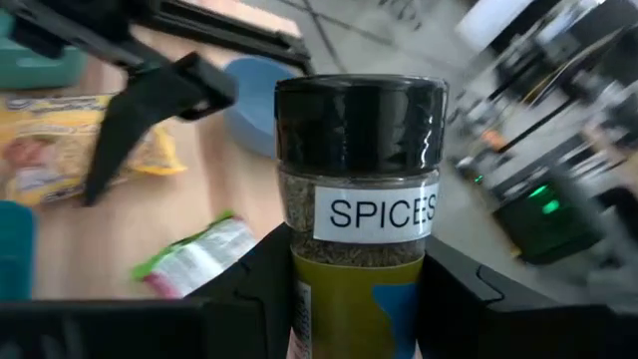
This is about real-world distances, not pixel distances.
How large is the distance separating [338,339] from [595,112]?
3456mm

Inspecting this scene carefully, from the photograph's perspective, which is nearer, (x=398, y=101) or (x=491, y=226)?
(x=398, y=101)

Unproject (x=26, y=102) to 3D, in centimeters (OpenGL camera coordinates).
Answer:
(-26.1, 7.0, -28.8)

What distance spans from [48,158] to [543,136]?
3.559 m

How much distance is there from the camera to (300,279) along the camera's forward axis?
8.1 centimetres

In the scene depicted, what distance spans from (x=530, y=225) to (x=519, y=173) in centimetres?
56.1

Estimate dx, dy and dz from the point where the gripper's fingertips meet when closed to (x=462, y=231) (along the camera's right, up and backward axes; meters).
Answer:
(1.013, -0.344, -2.199)

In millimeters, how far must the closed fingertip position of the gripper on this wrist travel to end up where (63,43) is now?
182

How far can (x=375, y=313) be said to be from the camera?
0.075 meters

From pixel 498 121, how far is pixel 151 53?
3685mm

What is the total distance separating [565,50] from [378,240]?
344.5cm

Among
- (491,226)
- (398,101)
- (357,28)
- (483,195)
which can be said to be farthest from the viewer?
(357,28)

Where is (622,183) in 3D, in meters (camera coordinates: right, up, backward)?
(2.397, -0.024, -2.539)

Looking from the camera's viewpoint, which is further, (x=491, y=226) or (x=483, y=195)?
(x=483, y=195)

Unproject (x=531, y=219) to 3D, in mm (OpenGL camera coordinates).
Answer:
(1617, -295, -2443)

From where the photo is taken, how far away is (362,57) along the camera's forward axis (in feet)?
10.230

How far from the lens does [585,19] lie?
8.324ft

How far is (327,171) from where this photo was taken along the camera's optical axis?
71mm

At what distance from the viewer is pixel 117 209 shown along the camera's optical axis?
30.8 cm

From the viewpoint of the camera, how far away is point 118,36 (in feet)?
0.547

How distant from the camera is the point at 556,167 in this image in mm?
2676

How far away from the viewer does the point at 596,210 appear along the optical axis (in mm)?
2271

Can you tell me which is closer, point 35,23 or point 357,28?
point 35,23

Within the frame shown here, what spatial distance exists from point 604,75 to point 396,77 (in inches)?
129.77

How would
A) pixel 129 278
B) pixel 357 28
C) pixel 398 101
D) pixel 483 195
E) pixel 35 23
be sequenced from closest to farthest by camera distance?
pixel 398 101 → pixel 35 23 → pixel 129 278 → pixel 483 195 → pixel 357 28

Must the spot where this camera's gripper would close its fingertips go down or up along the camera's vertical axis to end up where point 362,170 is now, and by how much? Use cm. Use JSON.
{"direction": "up", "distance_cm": 2.1}

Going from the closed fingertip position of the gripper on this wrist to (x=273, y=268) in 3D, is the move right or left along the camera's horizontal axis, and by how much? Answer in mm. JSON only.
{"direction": "left", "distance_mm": 21}
